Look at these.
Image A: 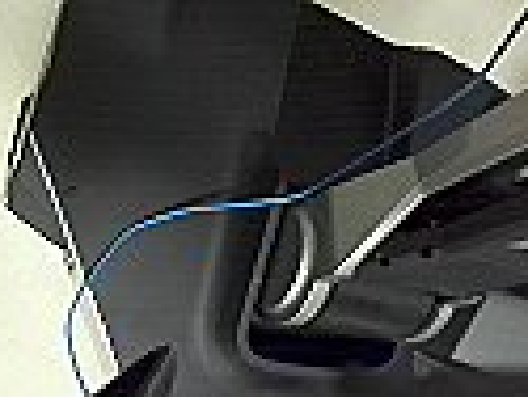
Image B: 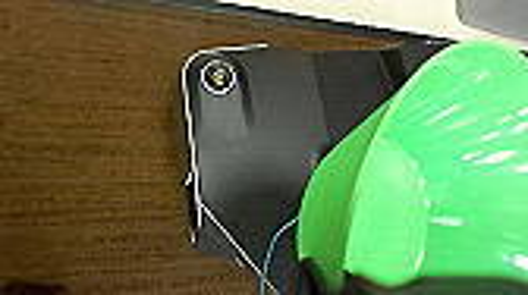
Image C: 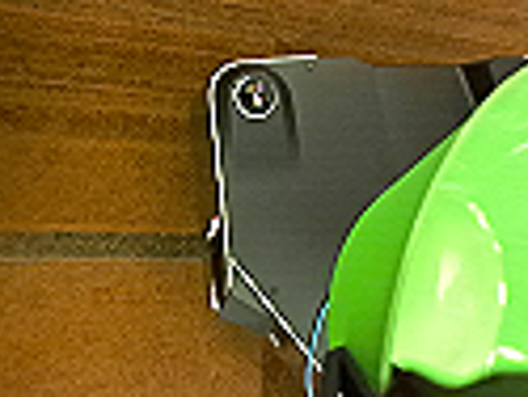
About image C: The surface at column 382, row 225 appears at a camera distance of 13.4 cm.
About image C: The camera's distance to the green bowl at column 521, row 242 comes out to 19.0 cm.
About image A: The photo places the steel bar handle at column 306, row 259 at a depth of 33.6 cm.
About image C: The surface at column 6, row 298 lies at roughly 66.0 cm from the camera.
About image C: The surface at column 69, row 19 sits 72.2 cm from the camera.
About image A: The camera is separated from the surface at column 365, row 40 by 53.3 cm.
